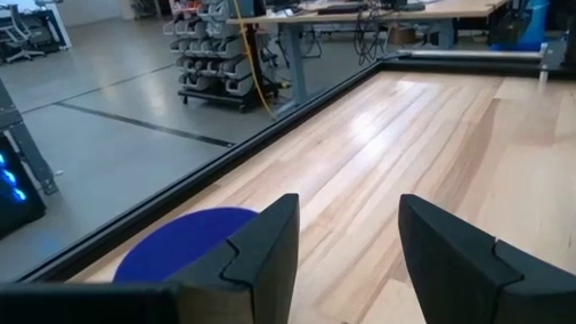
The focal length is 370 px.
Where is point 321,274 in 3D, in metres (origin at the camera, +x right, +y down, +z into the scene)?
(0.028, 0.092, 0.304)

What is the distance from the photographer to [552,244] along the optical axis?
0.287m

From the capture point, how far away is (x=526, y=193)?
1.144 feet

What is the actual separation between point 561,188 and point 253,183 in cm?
32.9

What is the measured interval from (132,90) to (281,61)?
1.697m

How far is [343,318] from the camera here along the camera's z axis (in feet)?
0.866

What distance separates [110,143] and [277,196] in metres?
2.821

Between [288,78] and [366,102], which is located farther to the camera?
[288,78]

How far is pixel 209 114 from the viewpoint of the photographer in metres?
3.137

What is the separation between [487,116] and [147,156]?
7.929 feet

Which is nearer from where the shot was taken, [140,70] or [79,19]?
[140,70]

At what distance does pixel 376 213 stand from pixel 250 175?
17.4 cm

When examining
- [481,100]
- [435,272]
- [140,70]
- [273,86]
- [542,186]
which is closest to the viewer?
[435,272]

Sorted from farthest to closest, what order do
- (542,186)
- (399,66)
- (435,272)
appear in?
(399,66) > (542,186) > (435,272)

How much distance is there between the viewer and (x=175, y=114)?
128.16 inches

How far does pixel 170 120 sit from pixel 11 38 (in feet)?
11.810

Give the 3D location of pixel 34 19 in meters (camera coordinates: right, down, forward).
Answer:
(-3.486, -1.965, 5.285)

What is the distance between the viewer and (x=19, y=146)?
2.228 metres

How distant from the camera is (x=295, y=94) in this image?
10.034ft

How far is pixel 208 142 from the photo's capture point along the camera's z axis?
265.0 cm

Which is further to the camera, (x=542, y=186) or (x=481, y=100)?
(x=481, y=100)

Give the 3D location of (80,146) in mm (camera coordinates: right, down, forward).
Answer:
(-1580, -120, 2940)

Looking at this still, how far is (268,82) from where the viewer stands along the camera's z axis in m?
3.207
